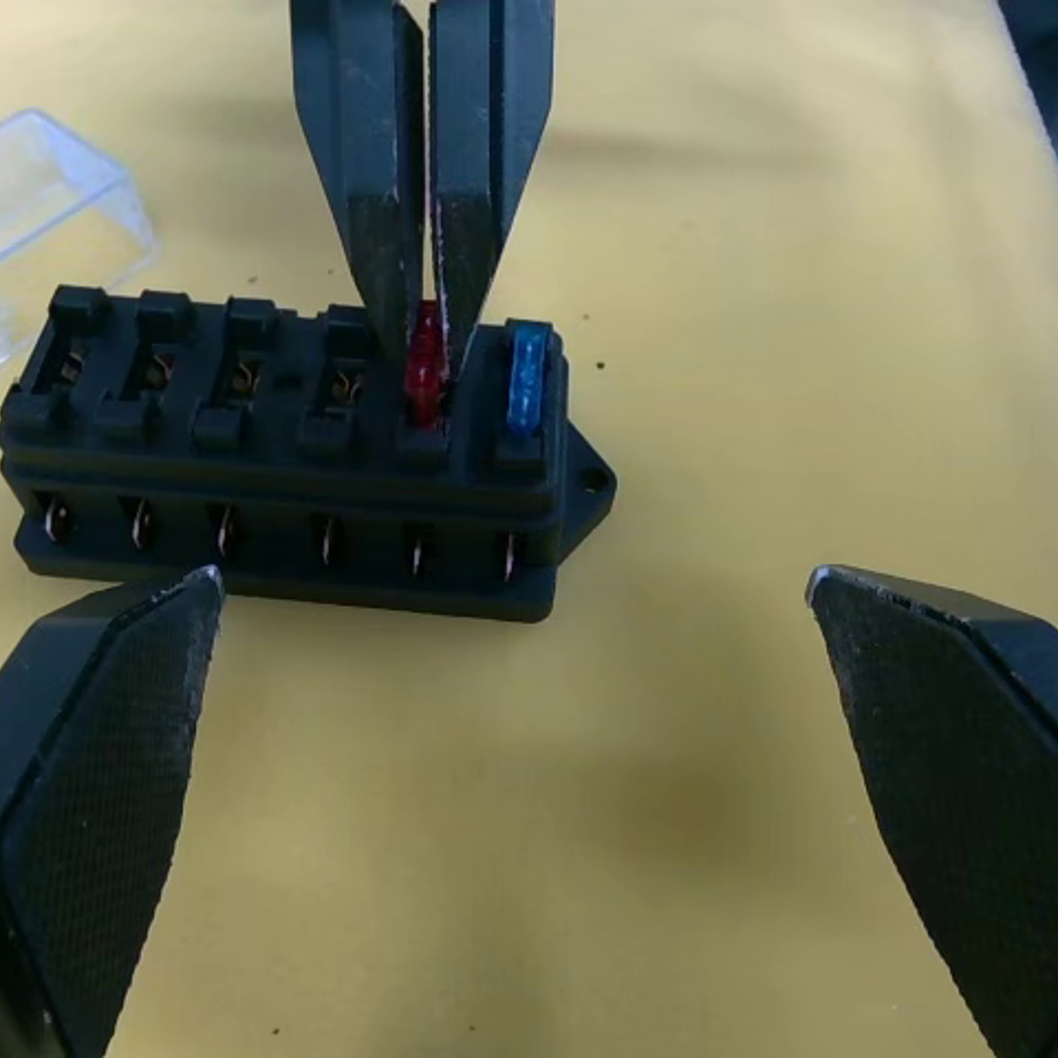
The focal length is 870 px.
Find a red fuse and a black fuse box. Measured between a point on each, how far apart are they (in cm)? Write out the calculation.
Red fuse: at (426, 364), depth ≈ 12.7 cm
Black fuse box: at (181, 435), depth ≈ 13.4 cm
Offset across the image ≈ 3.9 cm
Depth offset = 13.4 − 12.7 = 0.7 cm
Total distance = √(offset across the image² + depth offset²) = √(3.9² + 0.7²) = 4.0 cm
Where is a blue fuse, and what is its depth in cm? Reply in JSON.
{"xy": [530, 336], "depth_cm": 13.5}
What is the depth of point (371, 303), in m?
0.12
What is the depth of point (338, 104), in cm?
11.1
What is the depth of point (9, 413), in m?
0.13
